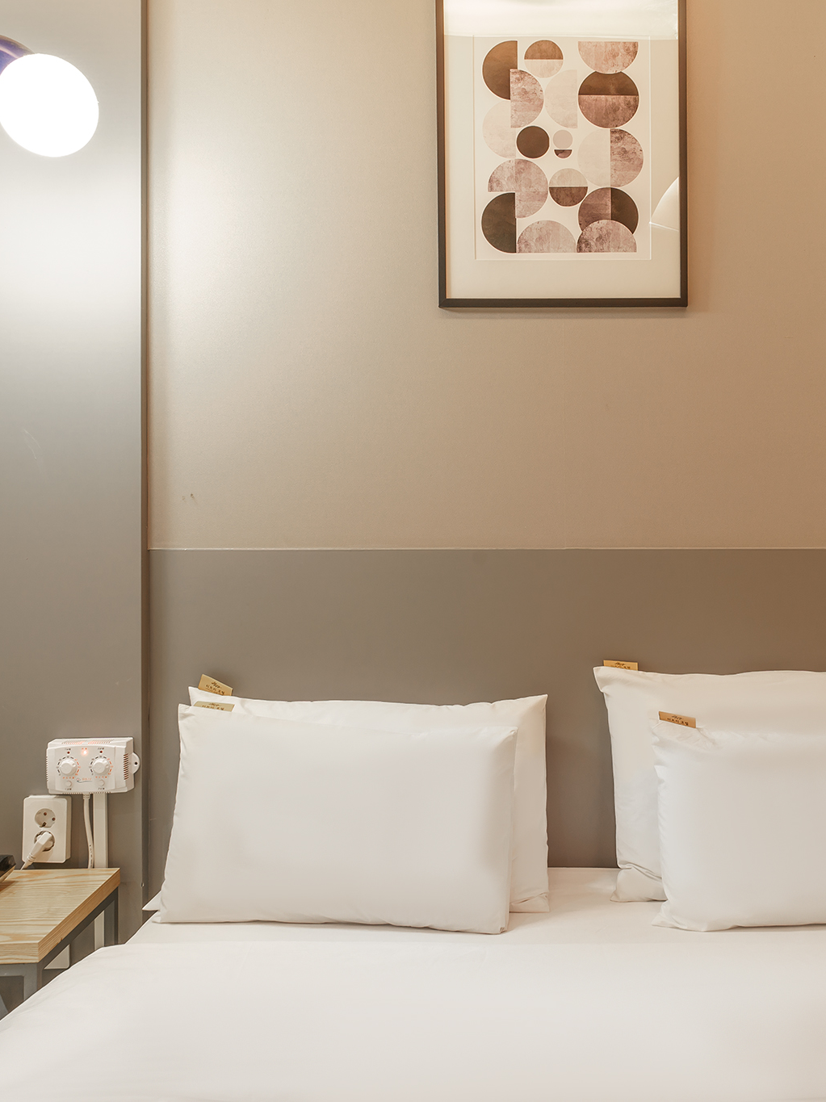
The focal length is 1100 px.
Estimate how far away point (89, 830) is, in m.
2.061
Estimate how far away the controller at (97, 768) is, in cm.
206.0
